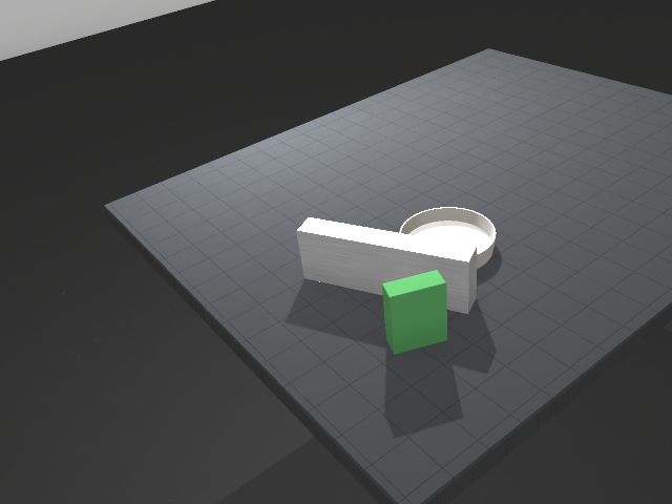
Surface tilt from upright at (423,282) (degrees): 88 deg
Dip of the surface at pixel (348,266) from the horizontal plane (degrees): 90 deg
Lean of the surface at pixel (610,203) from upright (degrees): 90 deg
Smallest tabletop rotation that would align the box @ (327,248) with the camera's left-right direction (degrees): 26 deg
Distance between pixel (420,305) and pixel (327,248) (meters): 0.152 m
